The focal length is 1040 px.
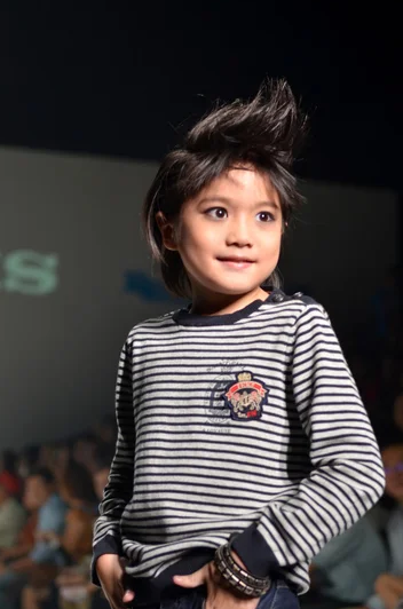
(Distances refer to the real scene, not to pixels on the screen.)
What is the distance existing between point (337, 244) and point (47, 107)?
1220 mm

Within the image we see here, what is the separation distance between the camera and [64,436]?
4.02 meters

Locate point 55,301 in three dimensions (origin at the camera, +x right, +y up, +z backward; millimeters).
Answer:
(-569, 11, -4044)

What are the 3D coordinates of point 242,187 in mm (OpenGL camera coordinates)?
(49, 140, -1239)

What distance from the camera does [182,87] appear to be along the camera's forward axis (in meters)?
3.96

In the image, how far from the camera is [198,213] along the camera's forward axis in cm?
125

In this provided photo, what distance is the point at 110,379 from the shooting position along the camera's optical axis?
399 centimetres

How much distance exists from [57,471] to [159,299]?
2.54 ft

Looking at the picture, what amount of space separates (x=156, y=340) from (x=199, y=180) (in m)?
0.21

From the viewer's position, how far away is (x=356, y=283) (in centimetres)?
397

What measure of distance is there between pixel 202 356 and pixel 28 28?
115 inches

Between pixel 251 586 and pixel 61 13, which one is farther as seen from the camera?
pixel 61 13

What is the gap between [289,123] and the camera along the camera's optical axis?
4.22ft

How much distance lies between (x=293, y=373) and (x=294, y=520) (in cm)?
17

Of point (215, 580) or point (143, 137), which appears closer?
point (215, 580)

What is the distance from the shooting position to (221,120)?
50.4 inches

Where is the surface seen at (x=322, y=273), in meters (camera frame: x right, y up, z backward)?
(0.46, 0.12, -3.97)

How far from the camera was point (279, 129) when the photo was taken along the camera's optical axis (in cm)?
128

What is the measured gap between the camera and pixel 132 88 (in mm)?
3939

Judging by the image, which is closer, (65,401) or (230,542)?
(230,542)

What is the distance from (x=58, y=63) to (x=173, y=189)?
109 inches
